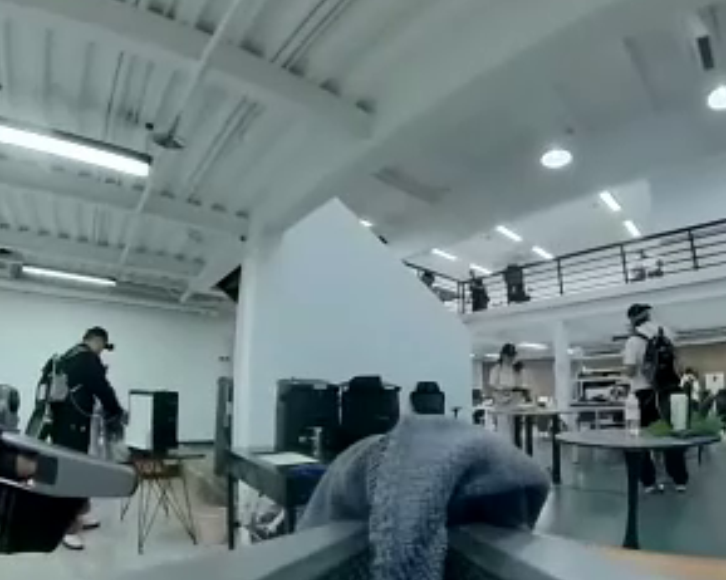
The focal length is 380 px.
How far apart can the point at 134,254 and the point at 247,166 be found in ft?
8.666

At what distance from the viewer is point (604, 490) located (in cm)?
279.2

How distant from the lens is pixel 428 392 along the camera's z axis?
5.337 metres

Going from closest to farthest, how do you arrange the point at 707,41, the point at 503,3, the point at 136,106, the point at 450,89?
the point at 503,3
the point at 450,89
the point at 136,106
the point at 707,41

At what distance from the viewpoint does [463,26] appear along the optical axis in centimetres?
164.8

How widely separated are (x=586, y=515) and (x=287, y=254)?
364.1 cm

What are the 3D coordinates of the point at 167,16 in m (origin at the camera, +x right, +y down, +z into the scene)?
(-0.994, -1.355, 1.620)

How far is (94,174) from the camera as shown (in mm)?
2990

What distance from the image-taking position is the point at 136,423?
8.769 feet

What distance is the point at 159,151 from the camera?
2720 mm

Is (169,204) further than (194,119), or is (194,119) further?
(169,204)

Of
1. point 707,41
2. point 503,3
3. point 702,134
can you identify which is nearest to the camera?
point 503,3

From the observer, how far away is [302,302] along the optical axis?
4.025 meters

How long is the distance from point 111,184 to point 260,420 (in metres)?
2.479

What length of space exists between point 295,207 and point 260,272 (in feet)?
2.404

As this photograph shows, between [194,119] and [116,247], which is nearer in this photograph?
[194,119]

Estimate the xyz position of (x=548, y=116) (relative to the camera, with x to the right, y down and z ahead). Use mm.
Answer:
(3087, -3063, 5811)

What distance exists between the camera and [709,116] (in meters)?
4.464

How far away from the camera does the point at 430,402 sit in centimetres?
522.8

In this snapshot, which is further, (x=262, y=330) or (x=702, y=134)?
(x=702, y=134)

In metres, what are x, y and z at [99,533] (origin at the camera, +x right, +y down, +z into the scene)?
(-2.369, 2.011, 2.621)

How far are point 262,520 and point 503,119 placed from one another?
21.773 feet

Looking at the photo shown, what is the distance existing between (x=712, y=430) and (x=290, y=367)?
340.3cm
